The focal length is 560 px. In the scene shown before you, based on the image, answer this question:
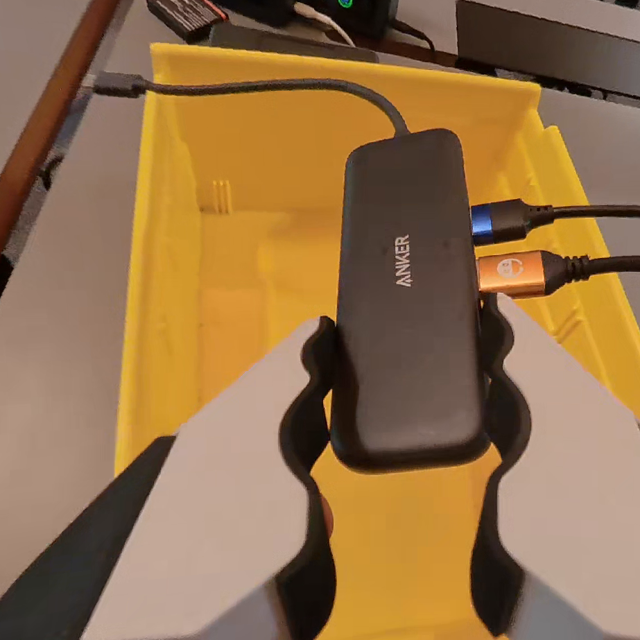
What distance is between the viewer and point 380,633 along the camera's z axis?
0.813 feet

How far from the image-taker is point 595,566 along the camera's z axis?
6.4 centimetres

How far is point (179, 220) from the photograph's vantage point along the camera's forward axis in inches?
12.28

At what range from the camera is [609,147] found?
18.49 inches

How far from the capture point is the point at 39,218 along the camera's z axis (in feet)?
1.22

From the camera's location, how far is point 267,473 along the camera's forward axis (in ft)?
0.28

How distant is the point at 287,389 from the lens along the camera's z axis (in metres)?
0.10

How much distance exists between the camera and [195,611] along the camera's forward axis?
6.6 centimetres

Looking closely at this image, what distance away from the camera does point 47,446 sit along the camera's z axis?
11.53 inches
